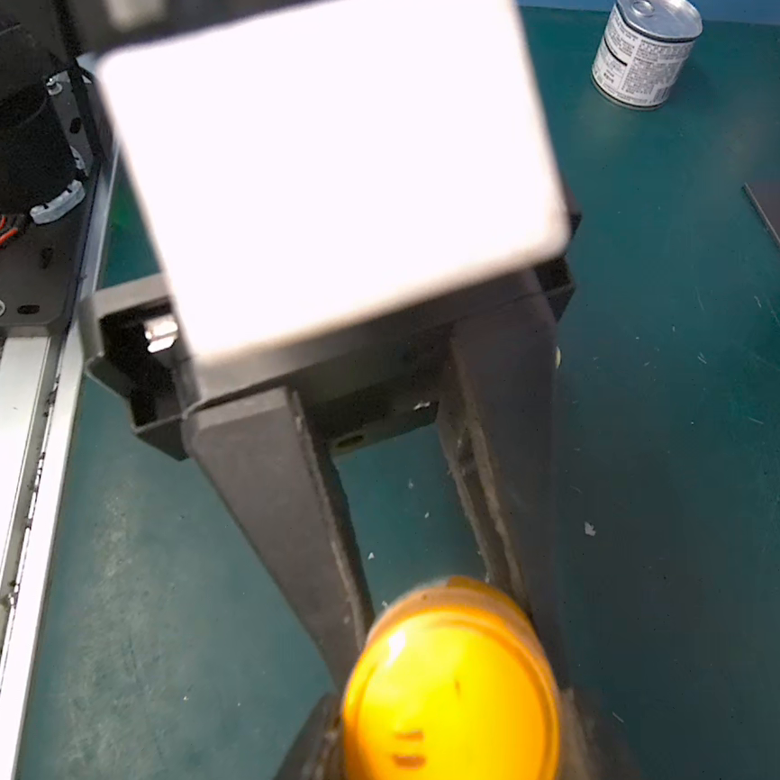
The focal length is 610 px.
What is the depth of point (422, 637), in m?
0.09
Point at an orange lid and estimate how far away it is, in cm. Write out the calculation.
Position in the image: (449, 726)
Edge pixels: (342, 732), (560, 715)
Span in pixels = √((560 − 342)² + (732 − 715)²) = 219 px
True span ≈ 3.2 cm
Depth = focal length × true span / span in pixels = 610 × 3.2 / 219 = 8.9 cm
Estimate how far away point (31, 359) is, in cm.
33.0
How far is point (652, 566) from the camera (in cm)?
32.2
